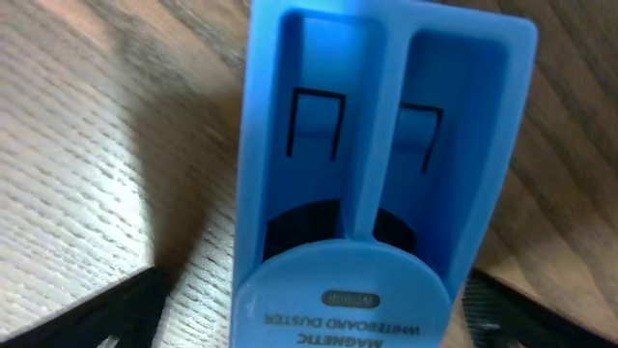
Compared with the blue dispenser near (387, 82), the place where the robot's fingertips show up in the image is lower.
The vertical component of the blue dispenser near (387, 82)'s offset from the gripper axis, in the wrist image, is 0.06 metres up.
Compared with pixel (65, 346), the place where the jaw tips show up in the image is higher.
